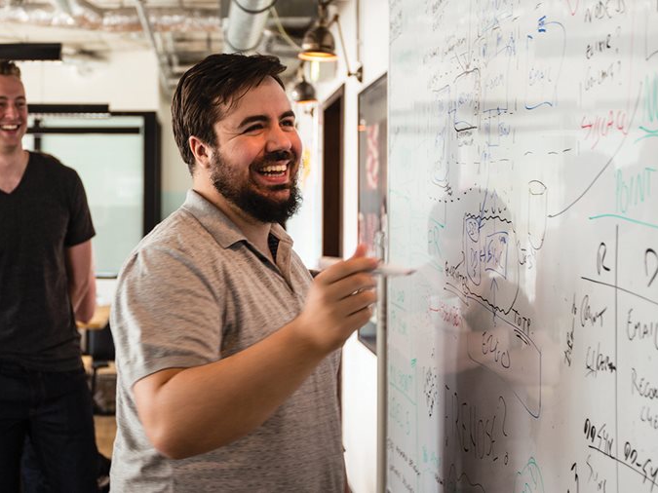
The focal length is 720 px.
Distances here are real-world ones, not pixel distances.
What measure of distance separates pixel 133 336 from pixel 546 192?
2.40 feet

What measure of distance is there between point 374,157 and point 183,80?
6.97ft

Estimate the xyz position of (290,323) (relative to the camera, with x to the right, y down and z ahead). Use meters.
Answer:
(-0.06, 0.13, 1.19)

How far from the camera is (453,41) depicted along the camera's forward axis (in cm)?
162

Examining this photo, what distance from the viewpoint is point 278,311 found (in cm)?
142

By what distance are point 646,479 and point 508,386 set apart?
0.42 metres

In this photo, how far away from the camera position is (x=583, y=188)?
109 cm

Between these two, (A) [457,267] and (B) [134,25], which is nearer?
(A) [457,267]

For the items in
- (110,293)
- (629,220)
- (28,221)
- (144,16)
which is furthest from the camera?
(110,293)

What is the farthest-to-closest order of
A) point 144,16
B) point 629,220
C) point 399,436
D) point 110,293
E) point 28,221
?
point 110,293 > point 144,16 > point 28,221 > point 399,436 > point 629,220

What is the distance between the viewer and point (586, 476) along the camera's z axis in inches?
42.9

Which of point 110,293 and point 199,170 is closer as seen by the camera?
point 199,170

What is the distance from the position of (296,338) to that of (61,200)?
173cm

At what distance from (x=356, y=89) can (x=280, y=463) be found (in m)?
3.06

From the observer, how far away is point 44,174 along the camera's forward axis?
2582 mm

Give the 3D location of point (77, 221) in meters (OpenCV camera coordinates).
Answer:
(-0.93, -0.09, 2.66)

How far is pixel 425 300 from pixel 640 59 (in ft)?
3.19

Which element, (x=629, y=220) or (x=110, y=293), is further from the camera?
(x=110, y=293)

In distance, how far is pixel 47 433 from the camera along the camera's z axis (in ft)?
8.09

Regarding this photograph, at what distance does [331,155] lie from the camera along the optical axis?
17.0 feet

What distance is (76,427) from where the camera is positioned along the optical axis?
8.16 feet

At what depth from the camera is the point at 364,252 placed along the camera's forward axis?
1225 millimetres

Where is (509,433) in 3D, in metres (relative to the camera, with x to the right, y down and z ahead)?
(0.34, 0.35, 1.36)
